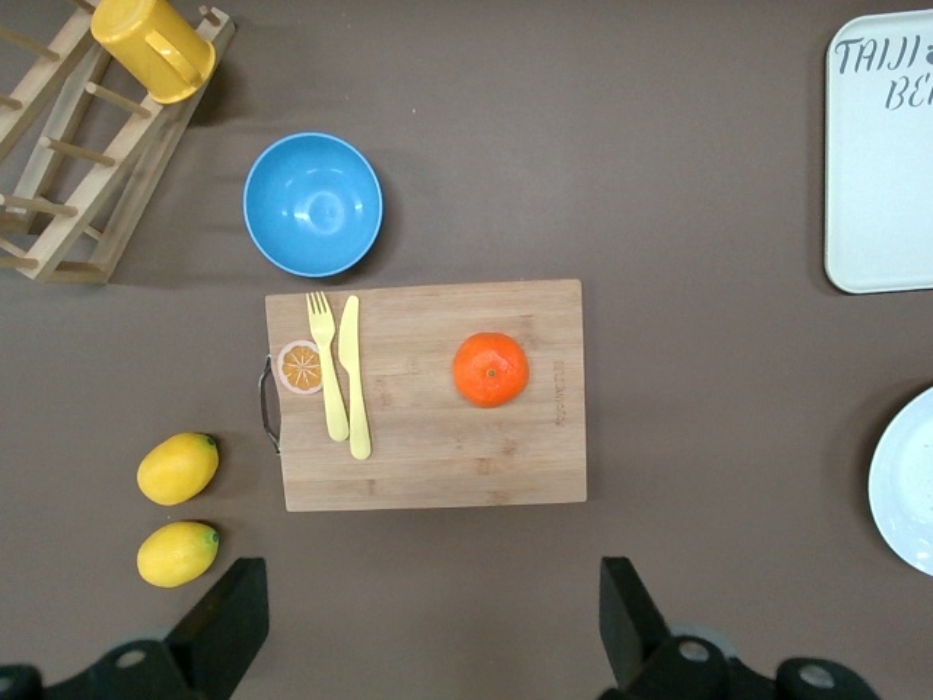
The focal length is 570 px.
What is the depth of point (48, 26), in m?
0.578
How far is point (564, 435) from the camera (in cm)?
59.6
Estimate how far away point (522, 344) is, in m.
0.587
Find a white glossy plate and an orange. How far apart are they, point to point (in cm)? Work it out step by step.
White glossy plate: at (901, 465), depth ≈ 58.7 cm
Orange: at (490, 363), depth ≈ 53.1 cm
Offset in the image plane ≈ 44.7 cm
Depth offset = 58.7 - 53.1 = 5.6 cm
Distance = sqrt(offset in the image plane^2 + depth offset^2) = sqrt(44.7^2 + 5.6^2) = 45.0 cm
